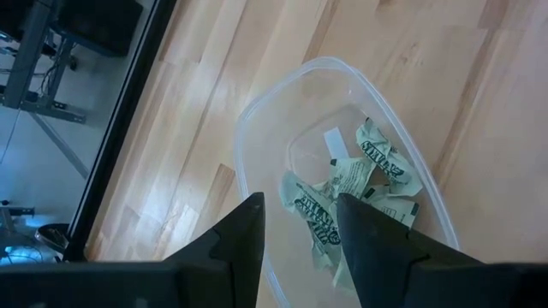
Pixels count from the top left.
Determine whether the small bin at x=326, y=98 is positioned to the right of the gripper in the frame. Reply YES or NO.
Answer: YES.
How far does the green-and-white packet at x=406, y=185 sit from the gripper fingertips?
Answer: 7.0 cm.
According to the camera on the gripper, do we move up or down to point at the small bin?
Answer: Up.
Is the small bin beyond where the jaws end up after a 20 cm advance along their pointing direction? Reply YES or NO.
Answer: NO.
